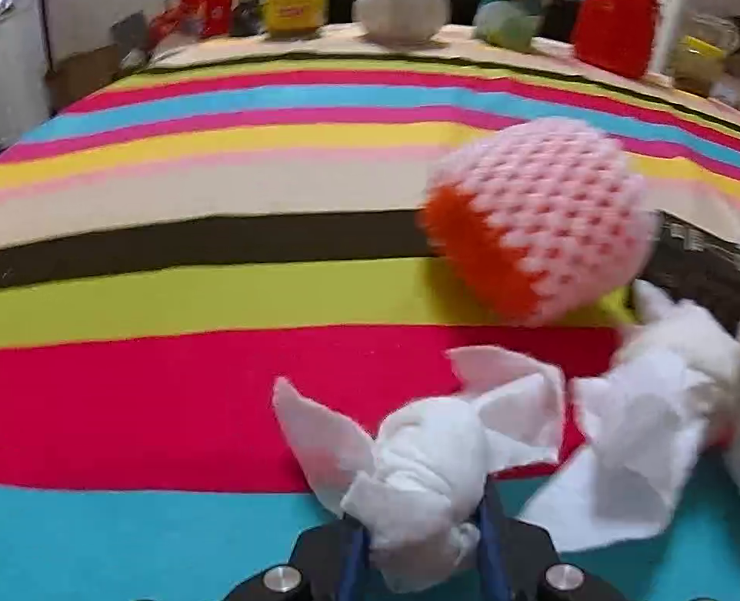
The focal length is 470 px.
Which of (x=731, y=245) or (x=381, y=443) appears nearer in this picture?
(x=381, y=443)

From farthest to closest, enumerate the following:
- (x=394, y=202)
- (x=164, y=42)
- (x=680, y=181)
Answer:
(x=164, y=42), (x=680, y=181), (x=394, y=202)

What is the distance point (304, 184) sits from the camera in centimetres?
26.4

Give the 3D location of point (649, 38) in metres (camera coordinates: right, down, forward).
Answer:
(0.434, -0.458, 0.597)

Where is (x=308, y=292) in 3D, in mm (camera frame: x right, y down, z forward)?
(-25, -4, 195)

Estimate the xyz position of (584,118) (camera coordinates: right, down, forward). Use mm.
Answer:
(201, -186, 407)

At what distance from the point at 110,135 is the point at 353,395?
0.337 m

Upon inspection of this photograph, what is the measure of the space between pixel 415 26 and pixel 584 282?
0.548m

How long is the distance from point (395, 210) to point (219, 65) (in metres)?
0.398

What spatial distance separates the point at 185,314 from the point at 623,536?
172 millimetres

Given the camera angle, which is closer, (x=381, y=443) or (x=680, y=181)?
(x=381, y=443)

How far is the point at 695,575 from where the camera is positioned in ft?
0.335

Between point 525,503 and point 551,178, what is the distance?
0.108 metres

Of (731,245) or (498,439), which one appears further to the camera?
(731,245)

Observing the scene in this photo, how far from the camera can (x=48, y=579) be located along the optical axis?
9.9 centimetres

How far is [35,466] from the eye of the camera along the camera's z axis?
0.128 meters

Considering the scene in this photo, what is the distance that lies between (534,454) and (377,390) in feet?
0.192

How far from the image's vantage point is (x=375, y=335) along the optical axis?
177 millimetres

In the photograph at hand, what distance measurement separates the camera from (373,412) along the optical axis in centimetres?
15.1

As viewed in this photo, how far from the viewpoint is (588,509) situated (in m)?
0.100

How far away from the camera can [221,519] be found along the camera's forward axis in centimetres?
12.0

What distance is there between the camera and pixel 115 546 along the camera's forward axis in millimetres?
111

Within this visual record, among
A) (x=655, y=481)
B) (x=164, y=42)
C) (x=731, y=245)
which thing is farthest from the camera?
(x=164, y=42)
